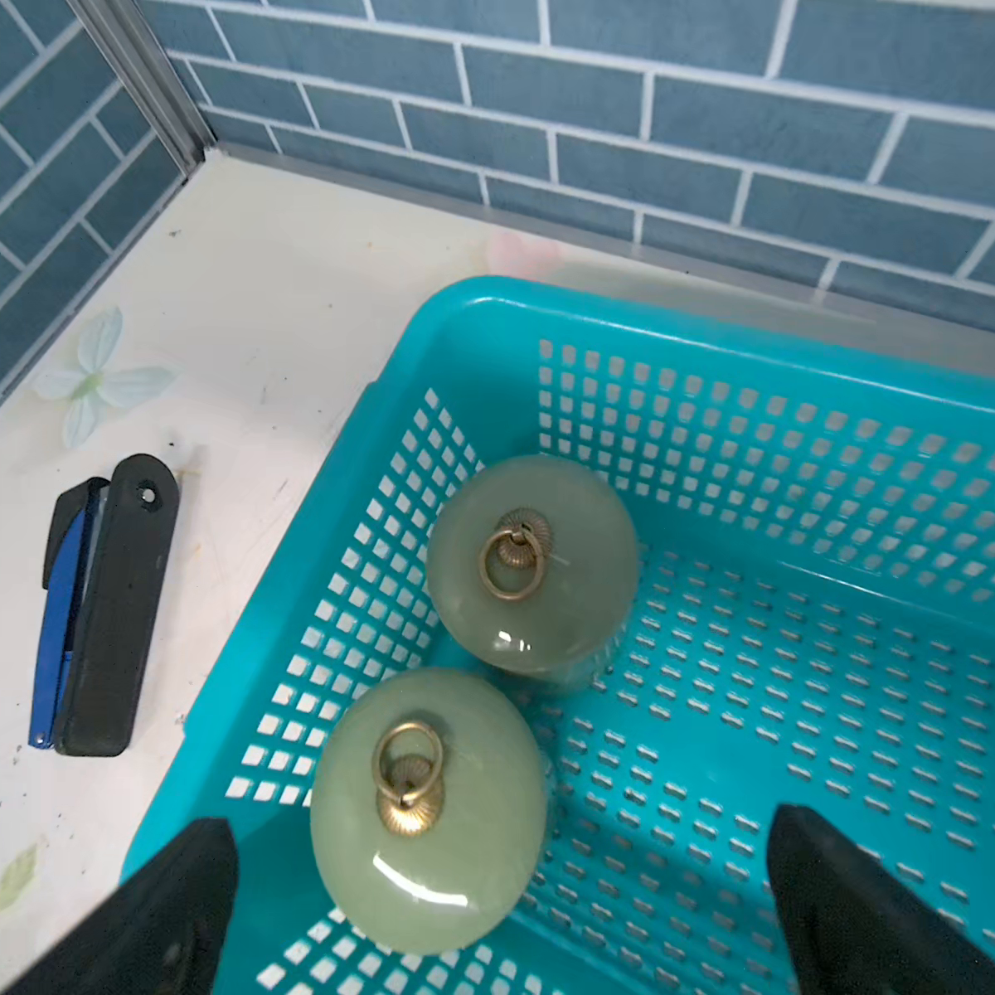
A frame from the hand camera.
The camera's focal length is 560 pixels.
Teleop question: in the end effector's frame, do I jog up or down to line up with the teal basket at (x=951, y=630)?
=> Down
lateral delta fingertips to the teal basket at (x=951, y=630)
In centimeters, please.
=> Right 21.2 cm
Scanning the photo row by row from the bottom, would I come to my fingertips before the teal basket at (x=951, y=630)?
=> Yes
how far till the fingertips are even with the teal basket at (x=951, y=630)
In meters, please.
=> ~0.149 m
